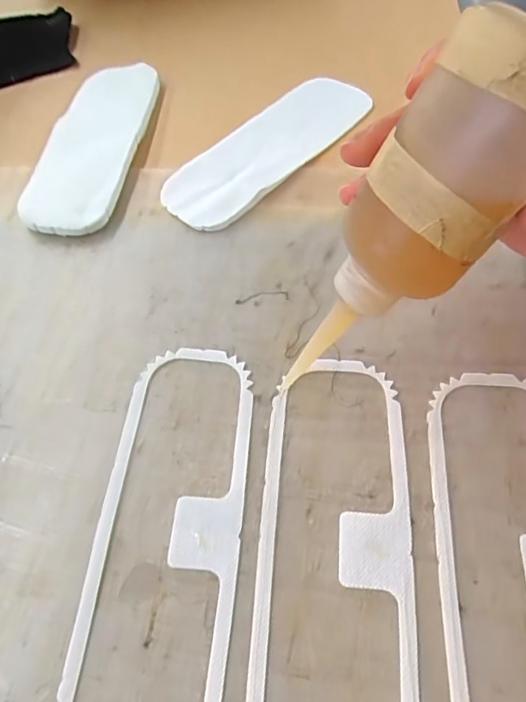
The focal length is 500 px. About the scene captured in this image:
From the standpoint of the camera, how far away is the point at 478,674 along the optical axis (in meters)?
0.20

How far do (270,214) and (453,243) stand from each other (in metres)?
0.18

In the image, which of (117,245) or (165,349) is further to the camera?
(117,245)

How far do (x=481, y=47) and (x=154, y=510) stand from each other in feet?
0.74

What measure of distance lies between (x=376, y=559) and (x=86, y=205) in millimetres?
283

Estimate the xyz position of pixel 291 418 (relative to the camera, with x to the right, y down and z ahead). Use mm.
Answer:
(15, 35, 263)

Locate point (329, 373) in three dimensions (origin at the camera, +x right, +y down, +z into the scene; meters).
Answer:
(0.037, 0.012, 0.276)

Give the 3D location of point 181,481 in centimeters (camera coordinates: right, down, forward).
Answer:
(-4.0, 6.5, 24.8)

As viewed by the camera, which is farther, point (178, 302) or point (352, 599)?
point (178, 302)

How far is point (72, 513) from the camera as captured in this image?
0.24 metres

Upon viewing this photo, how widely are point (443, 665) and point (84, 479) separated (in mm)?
182

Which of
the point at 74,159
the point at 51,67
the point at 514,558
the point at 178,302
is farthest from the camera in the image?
the point at 51,67

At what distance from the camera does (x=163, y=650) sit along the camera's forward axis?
0.699 ft

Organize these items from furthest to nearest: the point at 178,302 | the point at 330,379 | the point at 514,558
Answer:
the point at 178,302
the point at 330,379
the point at 514,558

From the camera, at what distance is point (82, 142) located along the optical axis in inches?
14.91

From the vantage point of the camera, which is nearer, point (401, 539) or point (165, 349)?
point (401, 539)

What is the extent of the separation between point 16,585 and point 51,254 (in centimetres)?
20.2

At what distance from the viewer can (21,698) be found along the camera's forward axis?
0.675ft

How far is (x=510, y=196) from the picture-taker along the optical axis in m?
0.17

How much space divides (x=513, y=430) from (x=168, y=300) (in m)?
0.21

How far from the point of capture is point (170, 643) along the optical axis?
21.4 centimetres

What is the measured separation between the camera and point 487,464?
245 millimetres

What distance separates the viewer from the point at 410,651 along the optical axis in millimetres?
207
